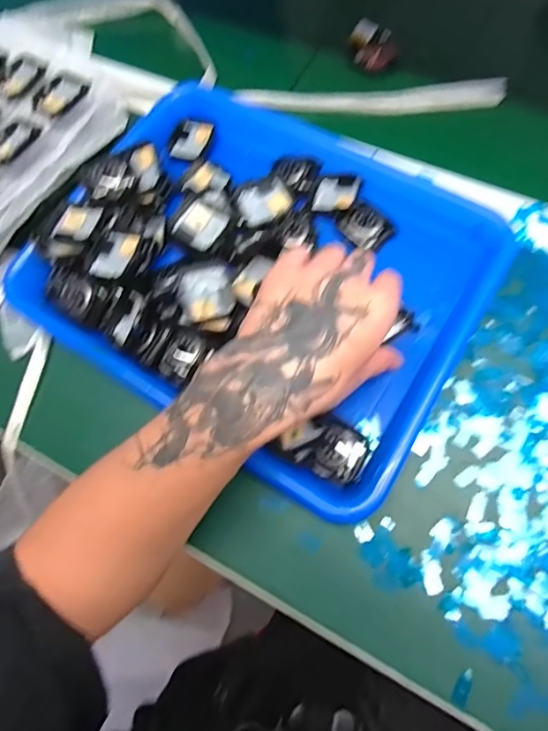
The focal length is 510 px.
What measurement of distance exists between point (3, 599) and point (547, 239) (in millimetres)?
426

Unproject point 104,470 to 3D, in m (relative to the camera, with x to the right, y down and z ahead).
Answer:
(-0.096, 0.058, 0.316)

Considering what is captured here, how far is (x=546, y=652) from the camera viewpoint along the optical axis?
0.304 meters

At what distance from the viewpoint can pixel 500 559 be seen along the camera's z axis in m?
0.320

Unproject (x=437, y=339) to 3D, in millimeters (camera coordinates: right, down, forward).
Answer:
(118, -20, 357)

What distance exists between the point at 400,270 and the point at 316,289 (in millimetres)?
121

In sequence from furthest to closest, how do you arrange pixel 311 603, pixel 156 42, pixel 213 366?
pixel 156 42 → pixel 311 603 → pixel 213 366

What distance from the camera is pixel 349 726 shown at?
367mm

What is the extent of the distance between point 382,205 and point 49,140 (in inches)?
11.29

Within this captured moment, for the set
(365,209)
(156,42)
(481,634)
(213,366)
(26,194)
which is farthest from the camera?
(156,42)

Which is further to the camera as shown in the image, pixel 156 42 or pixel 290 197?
pixel 156 42

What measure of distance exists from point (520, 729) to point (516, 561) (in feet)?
0.276

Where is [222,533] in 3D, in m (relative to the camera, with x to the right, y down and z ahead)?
(-0.032, 0.111, 0.365)

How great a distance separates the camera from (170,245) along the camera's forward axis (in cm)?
42.0

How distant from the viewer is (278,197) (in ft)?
1.322

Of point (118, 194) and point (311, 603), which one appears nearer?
point (311, 603)

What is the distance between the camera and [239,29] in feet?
3.156

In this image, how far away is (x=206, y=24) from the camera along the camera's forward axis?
3.045ft

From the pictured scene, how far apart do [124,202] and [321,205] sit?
0.528 ft

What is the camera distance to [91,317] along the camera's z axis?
1.308 feet

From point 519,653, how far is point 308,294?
0.242 meters

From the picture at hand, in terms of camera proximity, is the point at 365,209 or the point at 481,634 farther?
the point at 365,209

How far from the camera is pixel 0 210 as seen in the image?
1.403 feet
